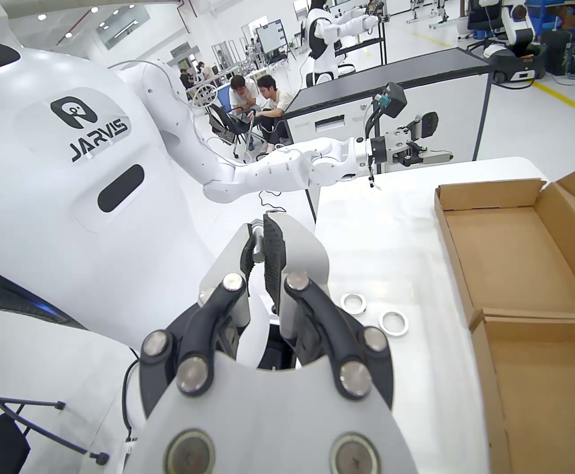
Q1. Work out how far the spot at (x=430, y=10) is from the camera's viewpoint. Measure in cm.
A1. 335.5 cm

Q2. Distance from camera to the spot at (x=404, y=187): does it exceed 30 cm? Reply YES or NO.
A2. YES

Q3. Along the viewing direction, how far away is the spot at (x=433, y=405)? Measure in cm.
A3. 28.8 cm

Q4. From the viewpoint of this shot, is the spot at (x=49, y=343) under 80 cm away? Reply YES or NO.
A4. NO

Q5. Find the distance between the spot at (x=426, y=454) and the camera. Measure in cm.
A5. 25.4 cm

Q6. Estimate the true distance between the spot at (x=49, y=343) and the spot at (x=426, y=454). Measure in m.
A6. 2.776 m

